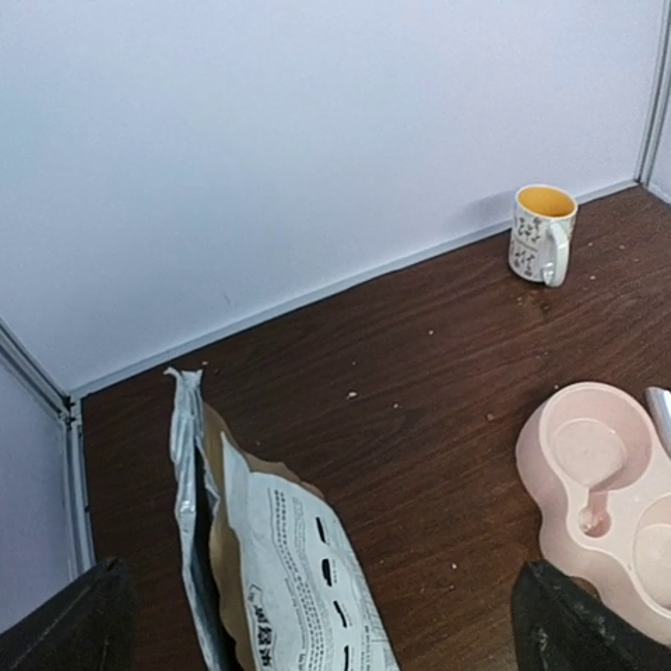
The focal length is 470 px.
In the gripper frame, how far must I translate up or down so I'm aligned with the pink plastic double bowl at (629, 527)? down 20.8 cm
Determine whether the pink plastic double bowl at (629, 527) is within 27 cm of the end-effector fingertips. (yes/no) no
